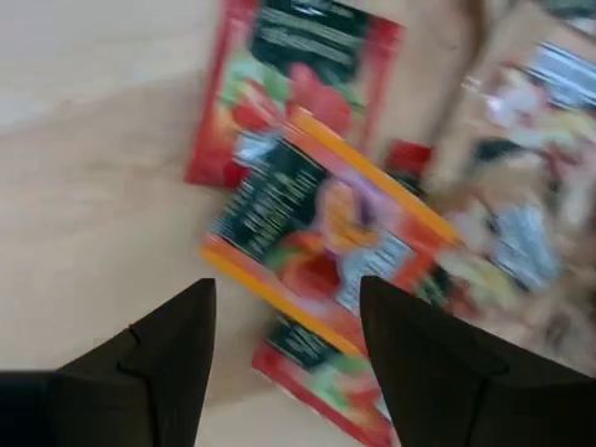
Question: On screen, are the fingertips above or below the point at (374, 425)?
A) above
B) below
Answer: A

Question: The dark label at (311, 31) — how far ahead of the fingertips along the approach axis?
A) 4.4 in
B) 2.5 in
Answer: B

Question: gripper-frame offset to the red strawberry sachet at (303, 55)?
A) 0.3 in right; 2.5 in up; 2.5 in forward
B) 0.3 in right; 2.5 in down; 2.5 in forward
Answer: A

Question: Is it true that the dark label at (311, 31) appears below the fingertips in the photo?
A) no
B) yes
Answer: A

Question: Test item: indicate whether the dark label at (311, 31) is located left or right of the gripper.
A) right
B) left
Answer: A

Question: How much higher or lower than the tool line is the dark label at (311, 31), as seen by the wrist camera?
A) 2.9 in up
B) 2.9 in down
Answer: A

